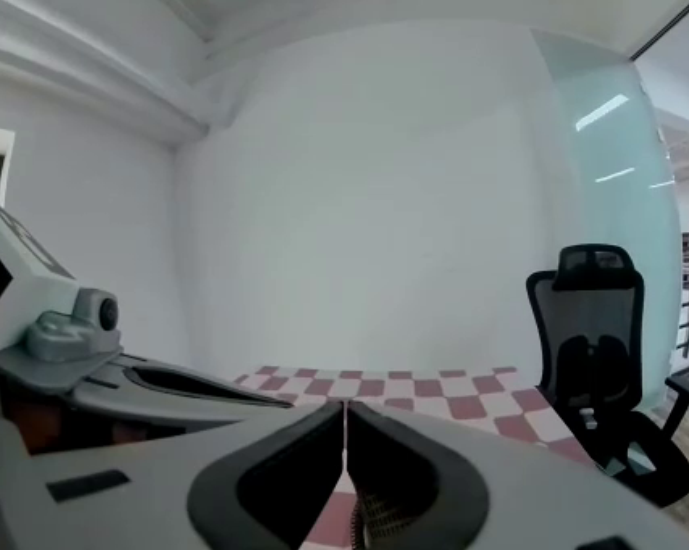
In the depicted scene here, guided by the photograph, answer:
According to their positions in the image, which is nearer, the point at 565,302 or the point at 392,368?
the point at 565,302

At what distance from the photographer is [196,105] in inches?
44.24

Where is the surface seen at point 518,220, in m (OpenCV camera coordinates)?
(0.860, -0.274, 1.043)

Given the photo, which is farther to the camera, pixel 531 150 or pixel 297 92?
pixel 297 92

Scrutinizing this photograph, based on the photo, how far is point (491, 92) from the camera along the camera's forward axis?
1006 millimetres

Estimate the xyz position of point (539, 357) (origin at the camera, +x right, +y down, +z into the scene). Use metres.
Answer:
(1.025, 0.429, 1.040)

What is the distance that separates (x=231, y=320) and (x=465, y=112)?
5.706 ft

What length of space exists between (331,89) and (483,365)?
5.533ft

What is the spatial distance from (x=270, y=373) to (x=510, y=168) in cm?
139.2

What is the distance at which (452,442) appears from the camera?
2.38 inches

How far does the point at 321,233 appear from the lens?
1.23 m

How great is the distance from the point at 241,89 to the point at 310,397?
175.0 centimetres

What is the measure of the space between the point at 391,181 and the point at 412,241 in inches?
12.34

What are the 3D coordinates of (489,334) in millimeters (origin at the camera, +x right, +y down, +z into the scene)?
(727, 297, 1096)

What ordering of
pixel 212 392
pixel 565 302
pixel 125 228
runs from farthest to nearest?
pixel 125 228 → pixel 565 302 → pixel 212 392

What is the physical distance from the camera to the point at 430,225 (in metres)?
1.13

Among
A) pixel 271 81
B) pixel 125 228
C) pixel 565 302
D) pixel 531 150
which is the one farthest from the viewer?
pixel 271 81

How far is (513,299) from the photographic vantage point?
106.7cm

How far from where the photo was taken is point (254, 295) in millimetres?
1327

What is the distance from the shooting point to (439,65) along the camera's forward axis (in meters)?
1.04

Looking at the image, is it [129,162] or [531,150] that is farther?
[129,162]

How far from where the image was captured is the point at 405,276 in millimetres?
1166

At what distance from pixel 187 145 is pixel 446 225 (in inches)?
66.43
